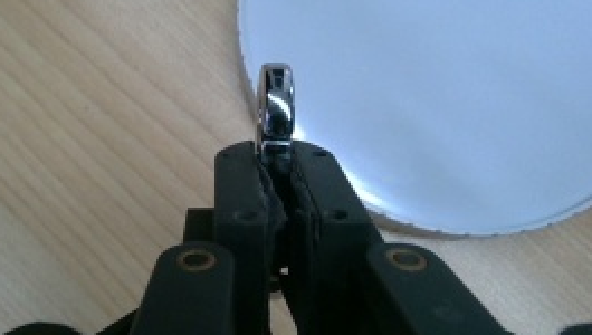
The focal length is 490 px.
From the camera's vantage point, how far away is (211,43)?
0.197 meters

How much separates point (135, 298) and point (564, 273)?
16.0 cm

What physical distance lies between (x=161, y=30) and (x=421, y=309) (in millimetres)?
167

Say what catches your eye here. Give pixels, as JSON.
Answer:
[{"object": "small shiny metal ring", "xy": [275, 106]}]

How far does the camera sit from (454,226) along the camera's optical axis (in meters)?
0.181

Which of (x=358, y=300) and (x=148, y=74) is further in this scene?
(x=148, y=74)

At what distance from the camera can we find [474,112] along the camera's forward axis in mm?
193

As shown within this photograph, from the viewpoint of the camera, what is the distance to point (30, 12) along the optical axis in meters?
0.190

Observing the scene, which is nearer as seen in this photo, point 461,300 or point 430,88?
point 461,300

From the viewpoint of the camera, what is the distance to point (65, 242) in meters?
0.175

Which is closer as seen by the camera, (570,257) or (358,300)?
(358,300)

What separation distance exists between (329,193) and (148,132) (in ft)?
0.389

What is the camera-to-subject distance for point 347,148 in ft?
0.599

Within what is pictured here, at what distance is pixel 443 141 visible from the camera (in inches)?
7.41

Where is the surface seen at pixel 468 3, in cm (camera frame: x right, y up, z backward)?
(6.8, 6.6, -20.3)

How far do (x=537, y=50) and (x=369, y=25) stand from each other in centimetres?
6.6

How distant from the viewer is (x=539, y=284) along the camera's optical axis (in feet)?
0.639

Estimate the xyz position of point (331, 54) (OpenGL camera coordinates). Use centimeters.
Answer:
(1.3, 4.4, -19.0)
